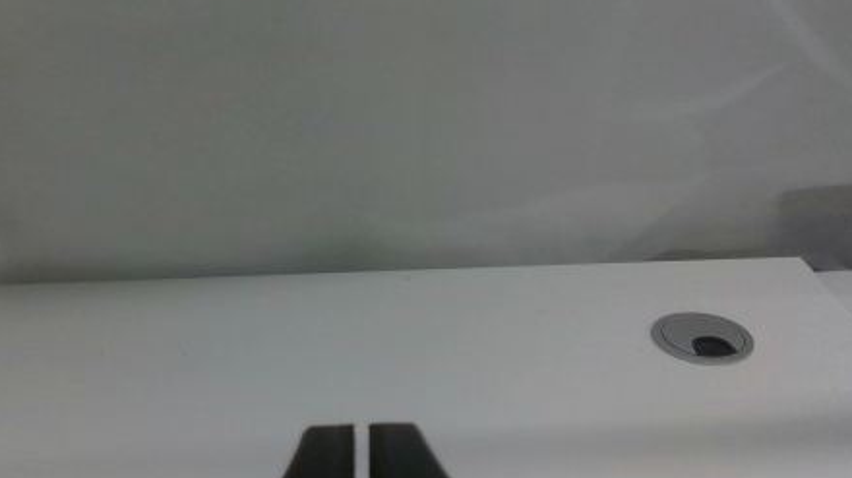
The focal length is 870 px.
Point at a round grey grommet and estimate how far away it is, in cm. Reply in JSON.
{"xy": [701, 339], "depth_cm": 50.5}
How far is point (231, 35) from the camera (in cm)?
54.3
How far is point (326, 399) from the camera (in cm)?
47.4
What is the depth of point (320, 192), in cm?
59.6
